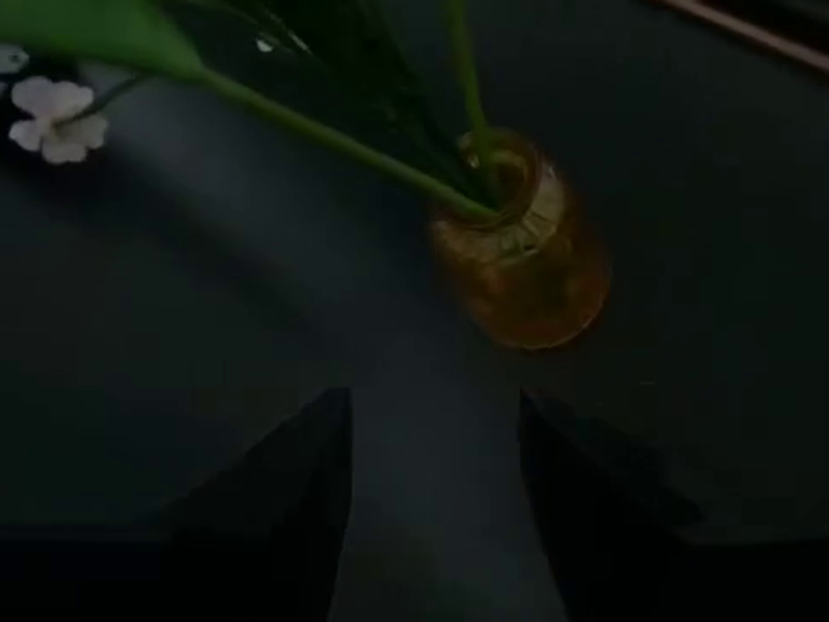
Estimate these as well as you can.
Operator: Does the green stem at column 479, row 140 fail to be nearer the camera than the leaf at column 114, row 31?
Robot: Yes
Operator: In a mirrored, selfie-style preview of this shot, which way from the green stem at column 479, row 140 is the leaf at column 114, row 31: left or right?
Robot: Right
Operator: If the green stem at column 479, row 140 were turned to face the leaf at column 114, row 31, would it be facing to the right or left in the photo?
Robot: Left
